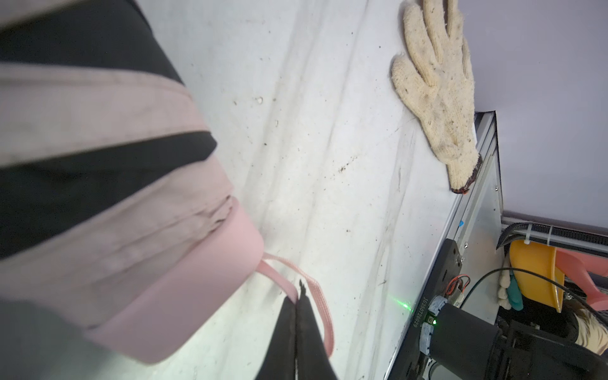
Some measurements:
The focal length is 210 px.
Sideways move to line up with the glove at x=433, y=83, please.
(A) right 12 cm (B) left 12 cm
A
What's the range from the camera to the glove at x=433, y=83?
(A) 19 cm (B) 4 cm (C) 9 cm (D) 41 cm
A
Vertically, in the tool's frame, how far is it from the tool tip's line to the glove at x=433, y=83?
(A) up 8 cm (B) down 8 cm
A
